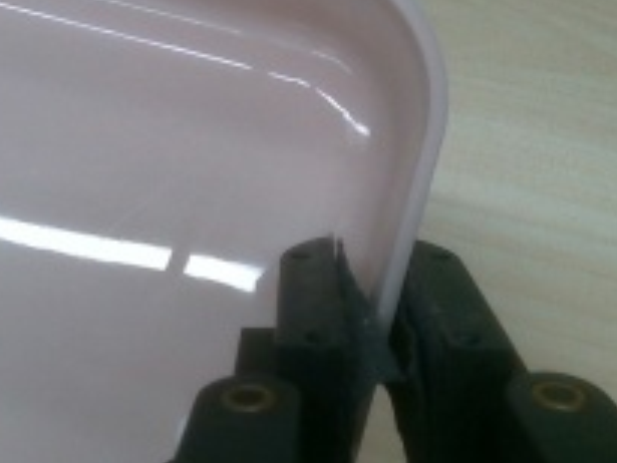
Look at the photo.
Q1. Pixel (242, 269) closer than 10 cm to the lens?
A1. no

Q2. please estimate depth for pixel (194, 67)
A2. about 14.3 cm

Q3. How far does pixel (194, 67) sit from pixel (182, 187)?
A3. about 2.6 cm

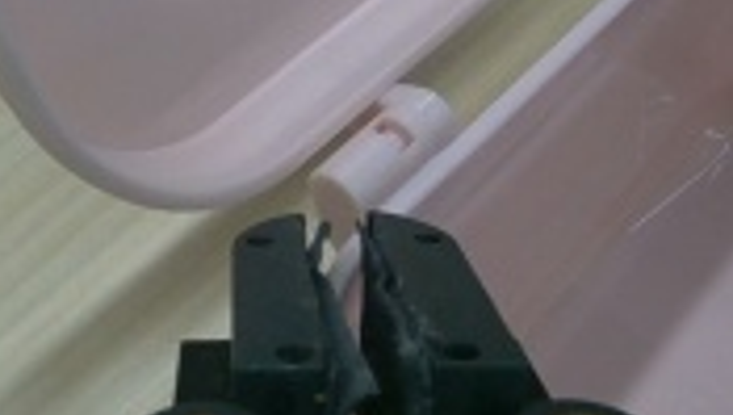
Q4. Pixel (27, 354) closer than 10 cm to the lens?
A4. no

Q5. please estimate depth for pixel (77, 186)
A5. about 26.3 cm

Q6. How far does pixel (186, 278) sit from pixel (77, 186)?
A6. about 4.7 cm

